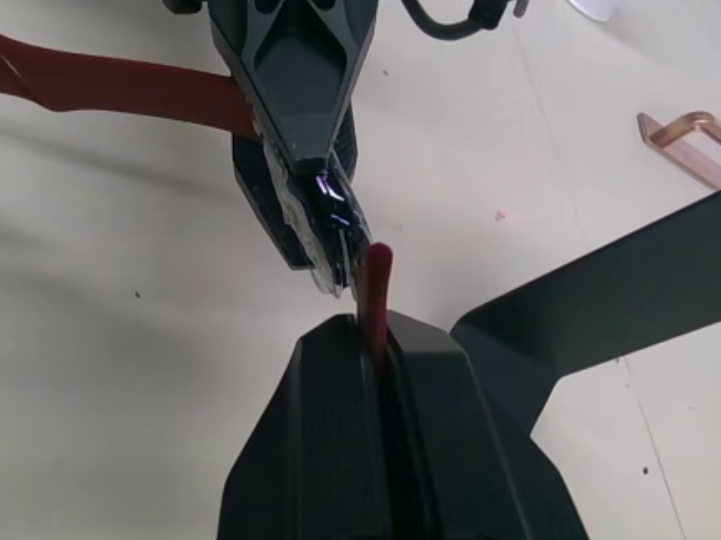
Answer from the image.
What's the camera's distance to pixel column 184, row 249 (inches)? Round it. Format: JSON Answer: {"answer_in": 8}
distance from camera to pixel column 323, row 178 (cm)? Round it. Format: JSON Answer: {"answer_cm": 10}
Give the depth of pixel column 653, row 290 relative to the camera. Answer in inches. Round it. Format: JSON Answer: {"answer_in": 8}
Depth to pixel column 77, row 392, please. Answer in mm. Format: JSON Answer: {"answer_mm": 157}
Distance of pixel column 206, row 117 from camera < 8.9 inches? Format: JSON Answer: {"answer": true}
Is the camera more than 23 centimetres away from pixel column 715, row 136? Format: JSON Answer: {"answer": true}
